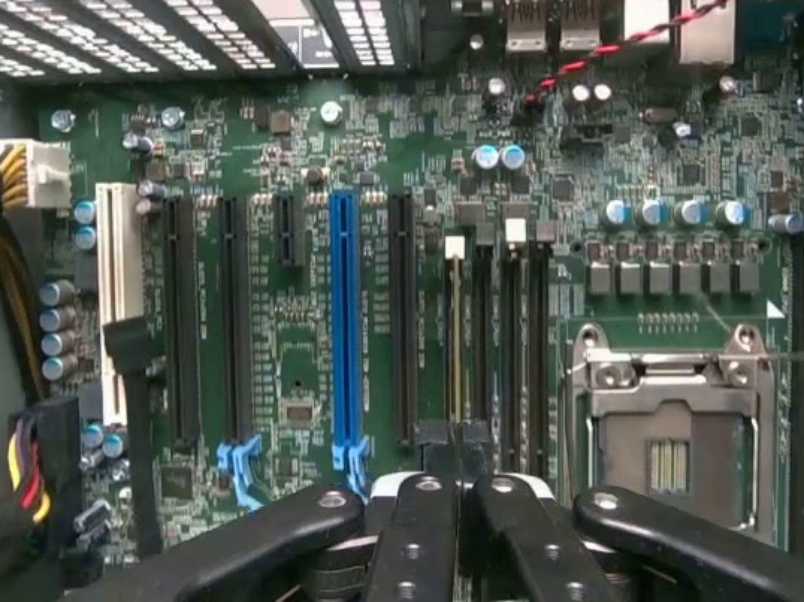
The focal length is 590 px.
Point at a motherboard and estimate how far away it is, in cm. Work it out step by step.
Location: (360, 262)
Edges: (51, 317), (790, 297)
Size in pixels = √((790 - 51)² + (317 - 297)²) = 739 px
Real size ≈ 26.9 cm
Depth = focal length × real size / size in pixels = 590 × 26.9 / 739 = 21.5 cm
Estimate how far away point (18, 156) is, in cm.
19.4
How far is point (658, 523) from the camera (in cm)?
9.2
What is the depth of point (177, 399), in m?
0.213
